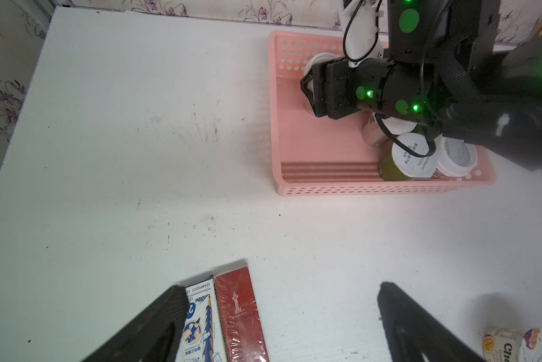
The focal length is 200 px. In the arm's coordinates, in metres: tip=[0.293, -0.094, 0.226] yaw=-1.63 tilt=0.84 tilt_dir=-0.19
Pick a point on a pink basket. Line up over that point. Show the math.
Pink basket: pixel (325, 161)
Where the gripper would land: (262, 271)
Error right in the picture ≈ 0.104 m
Error up in the picture ≈ 0.168 m
Picture right, in the arm's axes = (cos(yaw), sin(yaw)) = (cos(-1.63), sin(-1.63)) = (-0.059, -0.998)
Picture up, in the arm's axes = (-sin(yaw), cos(yaw)) = (0.998, -0.059)
Move = error right * picture right + error up * picture up = 0.104 * (-0.059, -0.998) + 0.168 * (0.998, -0.059) = (0.162, -0.114) m
New position = tip + move = (0.293, -0.094) + (0.162, -0.114) = (0.455, -0.208) m
Distance to move = sqrt(0.162^2 + (-0.114)^2) = 0.198 m
Lined up before the move (within 0.02 m)? 0.198 >= 0.02, so no
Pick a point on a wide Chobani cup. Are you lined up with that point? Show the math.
Wide Chobani cup: pixel (511, 340)
Where the gripper would land: (262, 271)
Error right in the picture ≈ 0.338 m
Error up in the picture ≈ -0.082 m
Picture right, in the arm's axes = (cos(yaw), sin(yaw)) = (cos(-1.63), sin(-1.63)) = (-0.059, -0.998)
Picture up, in the arm's axes = (-sin(yaw), cos(yaw)) = (0.998, -0.059)
Move = error right * picture right + error up * picture up = 0.338 * (-0.059, -0.998) + (-0.082) * (0.998, -0.059) = (-0.102, -0.332) m
New position = tip + move = (0.293, -0.094) + (-0.102, -0.332) = (0.191, -0.426) m
Distance to move = sqrt((-0.102)^2 + (-0.332)^2) = 0.347 m
Lined up (within 0.02 m)? 0.347 >= 0.02, so no
